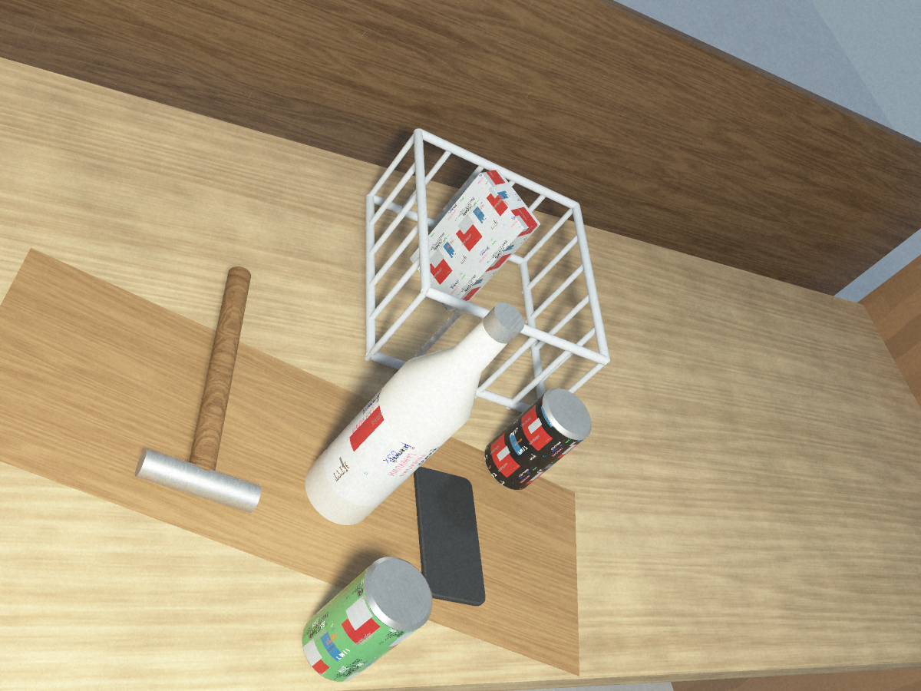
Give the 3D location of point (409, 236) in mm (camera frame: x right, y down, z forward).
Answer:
(-58, -124, 1176)

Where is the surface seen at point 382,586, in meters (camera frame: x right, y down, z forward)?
(-0.064, 0.198, 0.852)

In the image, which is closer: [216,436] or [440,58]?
[216,436]

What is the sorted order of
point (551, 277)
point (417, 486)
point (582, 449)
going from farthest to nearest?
point (551, 277) > point (582, 449) > point (417, 486)

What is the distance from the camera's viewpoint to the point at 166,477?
918mm

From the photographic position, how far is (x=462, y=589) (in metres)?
1.047

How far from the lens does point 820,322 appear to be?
188.7cm

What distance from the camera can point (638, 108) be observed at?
1531 mm

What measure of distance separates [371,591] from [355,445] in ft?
0.517

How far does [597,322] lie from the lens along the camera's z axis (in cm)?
123.7

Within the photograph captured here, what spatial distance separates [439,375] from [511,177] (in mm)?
504

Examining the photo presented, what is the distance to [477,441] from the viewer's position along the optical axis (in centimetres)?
119.8

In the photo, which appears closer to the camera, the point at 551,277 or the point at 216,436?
the point at 216,436

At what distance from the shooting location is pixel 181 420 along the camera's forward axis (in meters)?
0.987

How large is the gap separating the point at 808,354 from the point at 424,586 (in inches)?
44.27

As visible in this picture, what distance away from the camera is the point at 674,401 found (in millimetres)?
1472

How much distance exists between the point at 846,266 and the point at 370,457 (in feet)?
4.600

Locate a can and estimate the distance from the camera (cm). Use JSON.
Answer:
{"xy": [367, 619], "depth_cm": 84.4}
